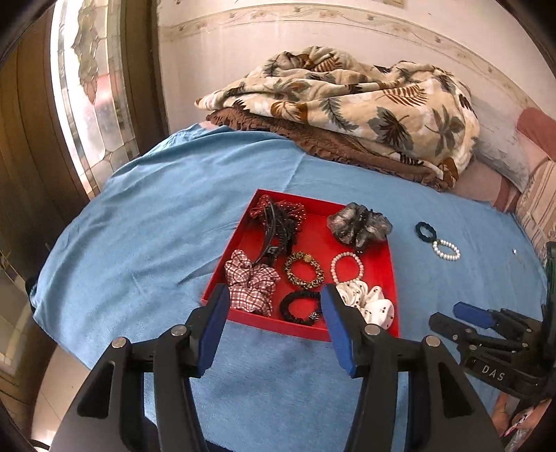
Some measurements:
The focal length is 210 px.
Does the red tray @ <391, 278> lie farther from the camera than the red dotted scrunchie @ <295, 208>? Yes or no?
no
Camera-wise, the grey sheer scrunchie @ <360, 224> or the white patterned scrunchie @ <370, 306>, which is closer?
white patterned scrunchie
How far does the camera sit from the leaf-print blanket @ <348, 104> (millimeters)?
493
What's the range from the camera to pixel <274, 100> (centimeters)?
55.3
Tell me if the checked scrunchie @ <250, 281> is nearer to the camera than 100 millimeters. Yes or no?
no
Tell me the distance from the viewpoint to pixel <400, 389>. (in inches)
6.8
